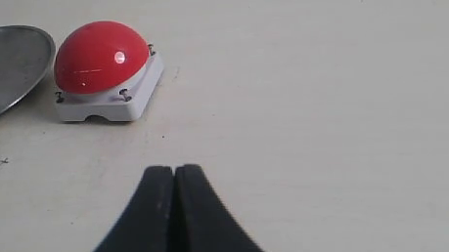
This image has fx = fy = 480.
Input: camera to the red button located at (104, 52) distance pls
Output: About 17.2 in.
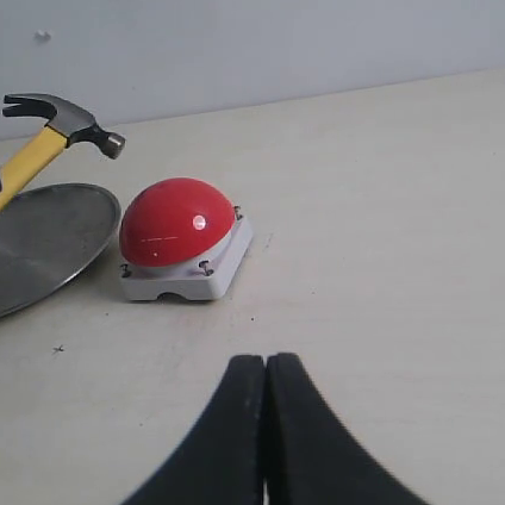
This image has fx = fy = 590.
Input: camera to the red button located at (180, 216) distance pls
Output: About 17.2 in.
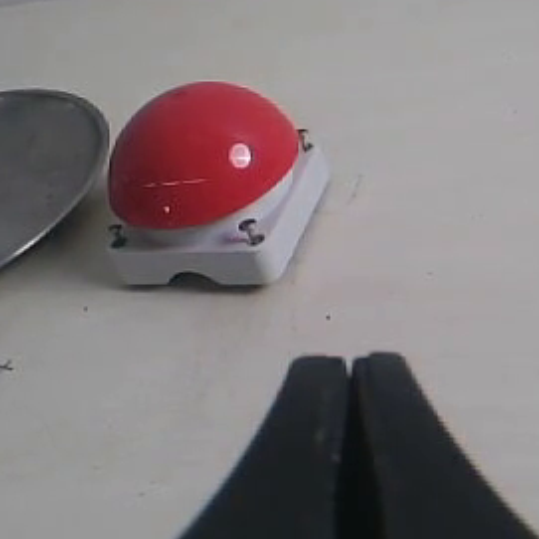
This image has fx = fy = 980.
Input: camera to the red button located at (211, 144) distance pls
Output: About 17.2 in.
